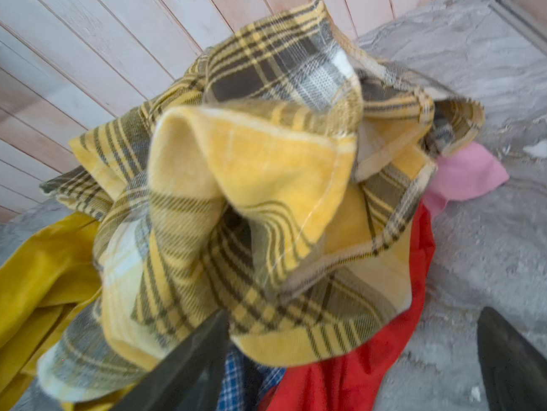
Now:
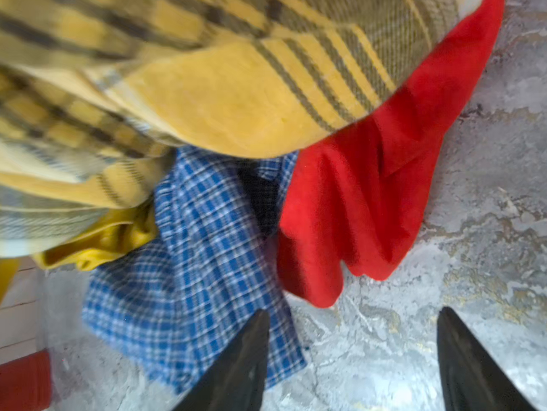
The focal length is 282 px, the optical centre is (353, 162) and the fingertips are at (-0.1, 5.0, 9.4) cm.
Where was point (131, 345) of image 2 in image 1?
out of view
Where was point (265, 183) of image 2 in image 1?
[258, 376]
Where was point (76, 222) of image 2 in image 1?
[123, 380]
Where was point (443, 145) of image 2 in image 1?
[385, 377]
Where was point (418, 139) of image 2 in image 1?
[369, 372]
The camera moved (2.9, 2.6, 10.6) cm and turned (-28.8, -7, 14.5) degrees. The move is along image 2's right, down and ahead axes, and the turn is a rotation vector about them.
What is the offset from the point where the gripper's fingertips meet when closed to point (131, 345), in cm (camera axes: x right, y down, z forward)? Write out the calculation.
In image 1: out of view, so can't triangulate
Depth: about 12.7 cm
Right of the camera: about -10.0 cm
Down from the camera: about 7.7 cm
Offset = (right, down, depth) - fingertips = (-10.0, 7.7, 12.7) - (-0.1, 5.0, 9.4) = (-9.9, 2.7, 3.3) cm
Between the fingers? no
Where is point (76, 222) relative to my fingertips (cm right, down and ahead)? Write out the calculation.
In image 1: (123, 380)
Lens distortion: small
With the camera's turn undone = (123, 380) rotated by (28.8, 7, -14.5) degrees = (245, 231)
Parallax in x = 245 - 76 = 169 px
Pixels from centre = 245 - 353 = -108 px
Depth = (focal length * move right - pixels from centre * move ahead) / parallax = (282 * 2.9 - (-108) * 10.6) / 169 = (817.8 - (-1144.8)) / 169 = 1962.6 / 169 = 11.6 cm
Right of the camera: about -11.4 cm
Down from the camera: about 2.3 cm
Offset = (right, down, depth) - fingertips = (-11.4, 2.3, 11.6) - (-0.1, 5.0, 9.4) = (-11.3, -2.7, 2.2) cm
Between the fingers? no
